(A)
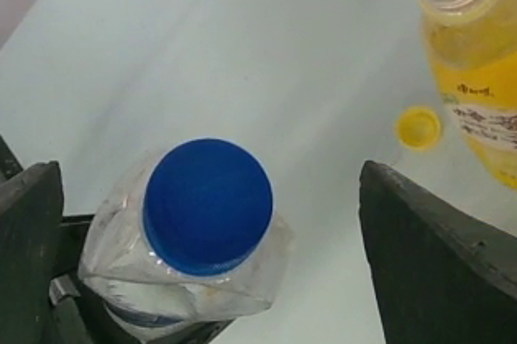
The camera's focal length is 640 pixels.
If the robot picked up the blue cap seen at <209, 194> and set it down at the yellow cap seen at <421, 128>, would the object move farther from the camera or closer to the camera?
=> farther
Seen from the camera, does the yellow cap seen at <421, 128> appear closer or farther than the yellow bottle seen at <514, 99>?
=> farther
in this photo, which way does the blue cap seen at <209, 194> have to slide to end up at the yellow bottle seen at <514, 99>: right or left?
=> right
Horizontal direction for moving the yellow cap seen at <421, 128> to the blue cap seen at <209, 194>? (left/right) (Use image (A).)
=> left
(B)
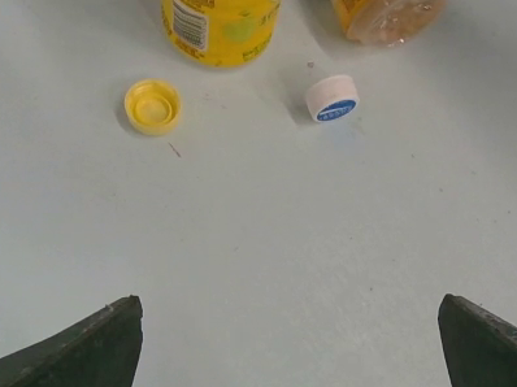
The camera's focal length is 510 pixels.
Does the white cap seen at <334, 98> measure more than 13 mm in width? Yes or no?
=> Yes.
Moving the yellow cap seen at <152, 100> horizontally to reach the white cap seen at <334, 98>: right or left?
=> right
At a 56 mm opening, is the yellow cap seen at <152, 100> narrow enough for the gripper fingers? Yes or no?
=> Yes.
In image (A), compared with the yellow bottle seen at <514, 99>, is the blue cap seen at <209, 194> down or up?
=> down
